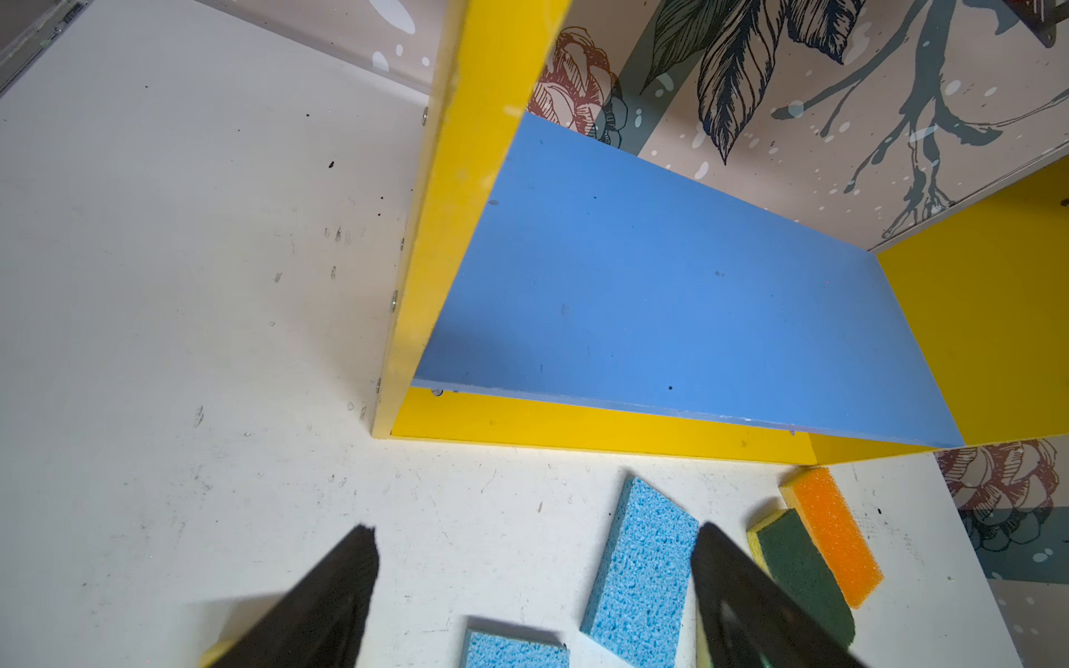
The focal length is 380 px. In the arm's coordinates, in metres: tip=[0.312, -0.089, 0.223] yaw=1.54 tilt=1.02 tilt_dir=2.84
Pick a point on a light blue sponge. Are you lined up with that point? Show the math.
Light blue sponge: pixel (510, 648)
Where the gripper would land if lowered vertically: (409, 544)
Gap right in the image ≈ 0.073 m
Gap up in the image ≈ -0.059 m
Image right, in the arm's axes = (cos(yaw), sin(yaw)) = (cos(1.54), sin(1.54)) = (0.031, 1.000)
Image up, in the arm's axes = (-sin(yaw), cos(yaw)) = (-1.000, 0.031)
Move = gap right × image right + gap up × image up = 0.073 × (0.031, 1.000) + (-0.059) × (-1.000, 0.031) = (0.061, 0.071) m
Target = tip + move = (0.312, -0.089) + (0.061, 0.071) = (0.373, -0.018) m
Distance to move = √(0.061² + 0.071²) = 0.094 m
Lined up (within 0.02 m)? 0.094 ≥ 0.02, so no
